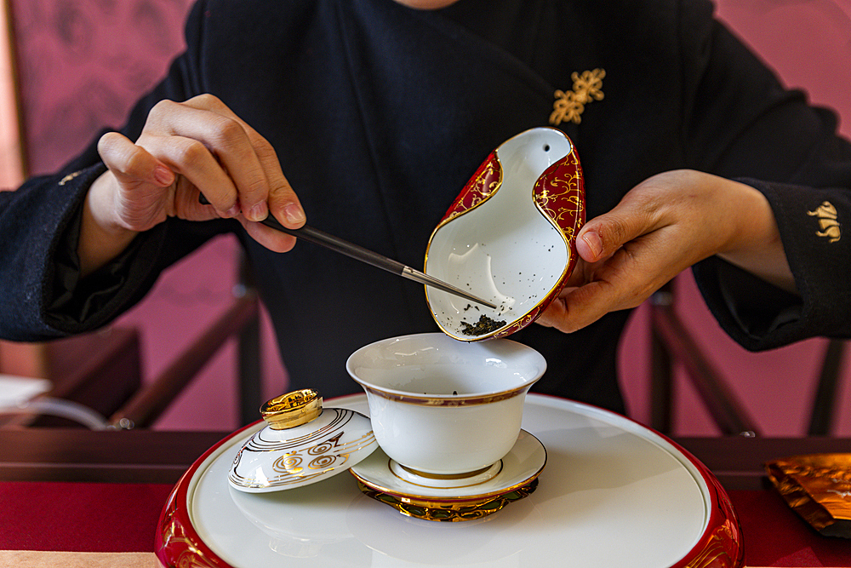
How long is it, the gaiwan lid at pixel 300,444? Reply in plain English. I'd say 0.073 meters.
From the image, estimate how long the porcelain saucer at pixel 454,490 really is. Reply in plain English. That's around 0.084 meters.
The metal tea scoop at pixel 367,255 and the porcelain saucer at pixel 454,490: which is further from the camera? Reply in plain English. The metal tea scoop is the more distant one.
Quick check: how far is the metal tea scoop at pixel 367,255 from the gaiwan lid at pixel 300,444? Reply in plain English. I get 0.112 meters.
